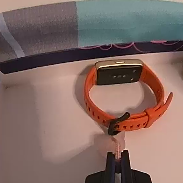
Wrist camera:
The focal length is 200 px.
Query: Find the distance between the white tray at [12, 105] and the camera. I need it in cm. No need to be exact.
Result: About 16 centimeters.
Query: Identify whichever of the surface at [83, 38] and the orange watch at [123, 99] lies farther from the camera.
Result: The surface at [83, 38].
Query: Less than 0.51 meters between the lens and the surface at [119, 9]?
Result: Yes.
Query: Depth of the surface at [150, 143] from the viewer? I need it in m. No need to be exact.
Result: About 0.14 meters.
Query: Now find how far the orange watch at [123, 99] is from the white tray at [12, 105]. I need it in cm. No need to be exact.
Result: About 10 centimeters.
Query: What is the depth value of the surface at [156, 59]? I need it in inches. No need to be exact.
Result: About 8 inches.
